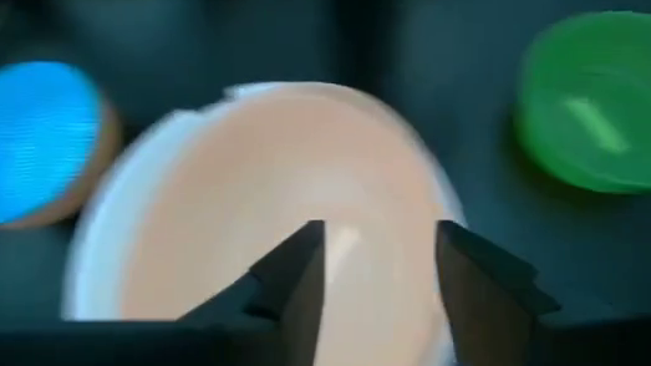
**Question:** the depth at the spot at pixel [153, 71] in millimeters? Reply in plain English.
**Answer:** It's roughly 355 mm from the lens.

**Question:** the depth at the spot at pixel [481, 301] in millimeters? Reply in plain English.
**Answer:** It's roughly 75 mm from the lens.

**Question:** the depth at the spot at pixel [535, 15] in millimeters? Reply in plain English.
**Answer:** It's roughly 319 mm from the lens.

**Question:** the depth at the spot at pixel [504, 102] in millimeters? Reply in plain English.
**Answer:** It's roughly 296 mm from the lens.

